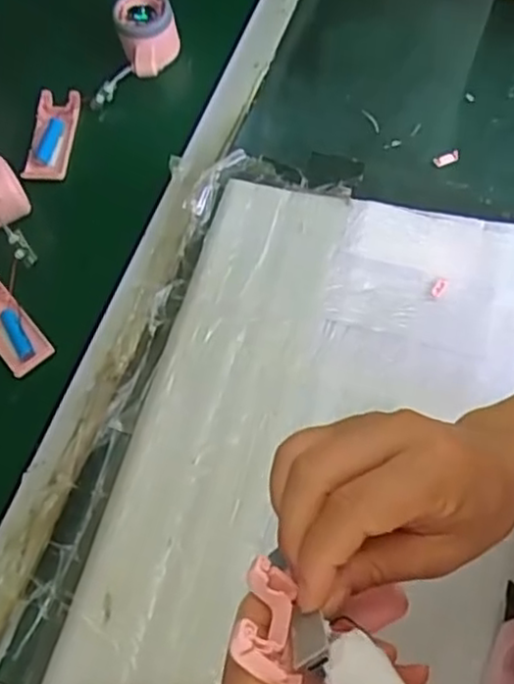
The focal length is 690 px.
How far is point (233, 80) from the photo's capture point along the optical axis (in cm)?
69.9

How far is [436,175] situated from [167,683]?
0.496 m

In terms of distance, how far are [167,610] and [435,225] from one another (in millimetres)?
393

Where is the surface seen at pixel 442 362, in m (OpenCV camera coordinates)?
(0.157, 0.017, 0.578)

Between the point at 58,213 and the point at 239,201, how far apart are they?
19.3 centimetres

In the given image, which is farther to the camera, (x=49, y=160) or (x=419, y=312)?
(x=49, y=160)

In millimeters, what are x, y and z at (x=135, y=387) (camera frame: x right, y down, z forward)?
(-102, 39, 588)

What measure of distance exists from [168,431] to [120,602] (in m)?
0.135

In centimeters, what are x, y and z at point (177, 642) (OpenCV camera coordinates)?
(-5.9, 22.3, 50.8)

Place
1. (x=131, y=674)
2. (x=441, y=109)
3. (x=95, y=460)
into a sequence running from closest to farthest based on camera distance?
1. (x=131, y=674)
2. (x=95, y=460)
3. (x=441, y=109)

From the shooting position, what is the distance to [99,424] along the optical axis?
572 millimetres

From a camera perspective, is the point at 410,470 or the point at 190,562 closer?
the point at 410,470

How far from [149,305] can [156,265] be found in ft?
0.131

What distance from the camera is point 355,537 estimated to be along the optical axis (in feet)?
0.810

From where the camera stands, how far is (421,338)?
58.5 cm

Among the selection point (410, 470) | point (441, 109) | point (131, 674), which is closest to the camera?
point (410, 470)

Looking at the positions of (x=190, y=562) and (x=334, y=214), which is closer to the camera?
(x=190, y=562)

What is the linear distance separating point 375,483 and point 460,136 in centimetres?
50.7

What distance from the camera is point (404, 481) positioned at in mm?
248

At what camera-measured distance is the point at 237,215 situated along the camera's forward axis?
0.635m

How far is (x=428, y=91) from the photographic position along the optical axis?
0.684 metres

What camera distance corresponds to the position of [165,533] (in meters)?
0.536

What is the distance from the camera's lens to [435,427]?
0.266 metres
